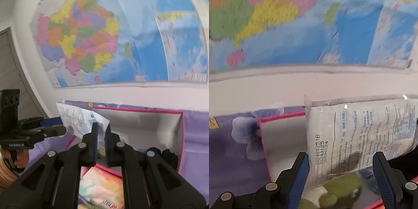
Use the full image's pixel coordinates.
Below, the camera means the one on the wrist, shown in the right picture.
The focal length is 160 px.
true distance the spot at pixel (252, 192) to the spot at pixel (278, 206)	22.2 cm.
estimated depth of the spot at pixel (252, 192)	24.0 cm.
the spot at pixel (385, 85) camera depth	39.6 cm.
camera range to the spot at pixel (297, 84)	32.8 cm.
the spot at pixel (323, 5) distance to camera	24.5 cm.
